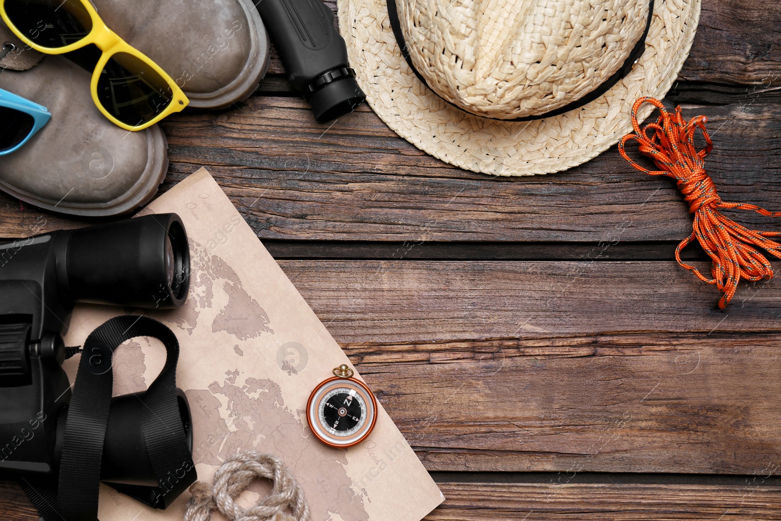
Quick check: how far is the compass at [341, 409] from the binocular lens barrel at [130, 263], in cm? 17.9 cm.
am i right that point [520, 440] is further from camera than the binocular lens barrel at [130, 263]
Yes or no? Yes.
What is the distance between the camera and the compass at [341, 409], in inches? 17.7 in.
